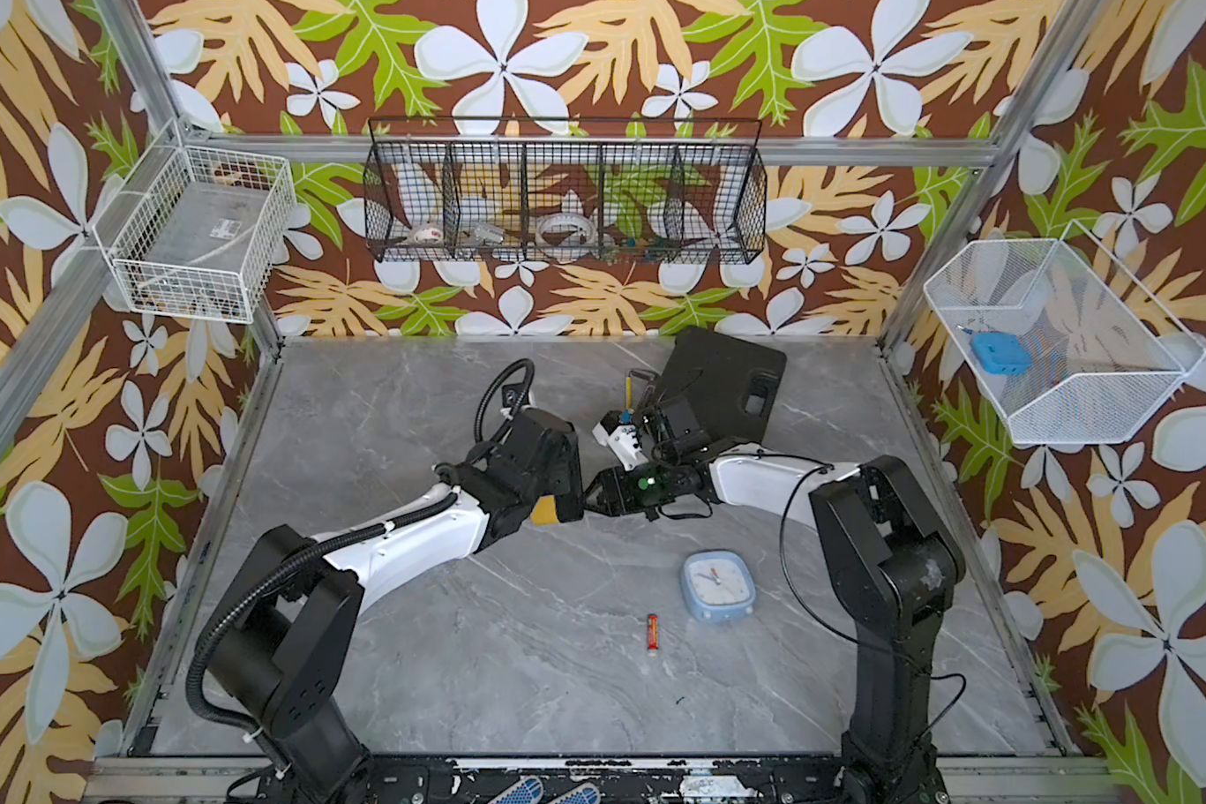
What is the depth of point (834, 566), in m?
0.561
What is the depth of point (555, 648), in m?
0.872
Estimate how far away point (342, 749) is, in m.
0.624
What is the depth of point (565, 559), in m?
0.956
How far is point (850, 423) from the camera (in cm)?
111.8
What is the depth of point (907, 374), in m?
1.229
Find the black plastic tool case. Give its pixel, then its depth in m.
(715, 386), 1.085 m
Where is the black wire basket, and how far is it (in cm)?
(451, 191), 98.4 cm
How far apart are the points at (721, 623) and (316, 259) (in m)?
0.878
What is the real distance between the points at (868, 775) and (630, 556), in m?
0.389
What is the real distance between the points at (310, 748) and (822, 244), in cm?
103.9
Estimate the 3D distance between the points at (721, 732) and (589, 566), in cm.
27.1
